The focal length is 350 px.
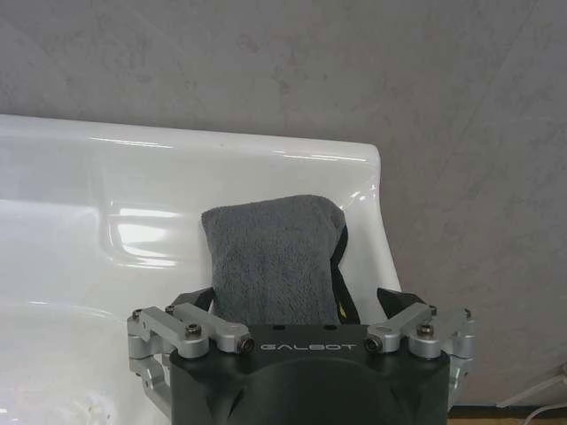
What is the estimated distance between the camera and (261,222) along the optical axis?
23.3 centimetres

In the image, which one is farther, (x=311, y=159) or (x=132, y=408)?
(x=311, y=159)

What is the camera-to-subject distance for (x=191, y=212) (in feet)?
0.877

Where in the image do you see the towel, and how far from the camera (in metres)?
[274, 257], 0.213 metres

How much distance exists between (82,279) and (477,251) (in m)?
0.417

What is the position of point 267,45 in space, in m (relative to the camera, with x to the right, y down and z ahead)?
(-0.007, -0.114, 0.230)

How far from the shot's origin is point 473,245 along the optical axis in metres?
0.405

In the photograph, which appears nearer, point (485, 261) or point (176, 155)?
point (176, 155)

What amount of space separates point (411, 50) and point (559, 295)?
45.9 cm

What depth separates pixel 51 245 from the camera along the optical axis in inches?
10.46

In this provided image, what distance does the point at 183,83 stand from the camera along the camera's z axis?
0.807 feet

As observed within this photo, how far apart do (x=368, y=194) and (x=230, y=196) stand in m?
0.107

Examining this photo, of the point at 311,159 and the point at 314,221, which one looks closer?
the point at 314,221

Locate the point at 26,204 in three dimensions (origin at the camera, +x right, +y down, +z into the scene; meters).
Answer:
(-0.209, -0.008, 0.282)

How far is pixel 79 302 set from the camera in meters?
0.240

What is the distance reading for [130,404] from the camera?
0.202 meters

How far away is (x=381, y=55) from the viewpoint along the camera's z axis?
239mm

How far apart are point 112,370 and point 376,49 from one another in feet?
0.904
